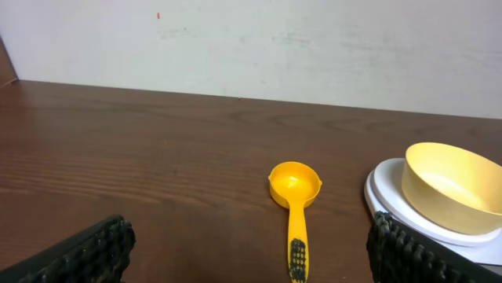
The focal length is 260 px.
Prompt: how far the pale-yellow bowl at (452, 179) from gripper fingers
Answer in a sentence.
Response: Distance from the claw tips to the pale-yellow bowl at (452, 179) is estimated at 34.6 cm.

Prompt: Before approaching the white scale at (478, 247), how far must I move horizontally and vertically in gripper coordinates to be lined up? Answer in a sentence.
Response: To center the white scale at (478, 247) on the tool axis, the gripper moves 23.6 cm right and 14.3 cm down.

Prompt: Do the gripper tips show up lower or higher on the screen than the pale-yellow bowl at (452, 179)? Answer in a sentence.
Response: In the photo, the gripper tips appear lower than the pale-yellow bowl at (452, 179).

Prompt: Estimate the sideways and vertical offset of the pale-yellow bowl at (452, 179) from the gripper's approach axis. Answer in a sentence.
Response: To line the gripper up with the pale-yellow bowl at (452, 179) in its own frame, it should move 25.7 cm right and 11.5 cm down.

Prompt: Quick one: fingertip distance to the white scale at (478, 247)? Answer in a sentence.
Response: Right now, the white scale at (478, 247) is 30.0 cm from the gripper tips.

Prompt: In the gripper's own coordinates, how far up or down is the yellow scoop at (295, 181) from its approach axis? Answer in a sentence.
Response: The gripper's vertical error to the yellow scoop at (295, 181), expressed in its own frame, is 12.6 cm down.

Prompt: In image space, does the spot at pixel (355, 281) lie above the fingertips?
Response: No.

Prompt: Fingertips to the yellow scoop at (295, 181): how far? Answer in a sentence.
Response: The yellow scoop at (295, 181) is located 25.3 cm from the end effector's fingertips.

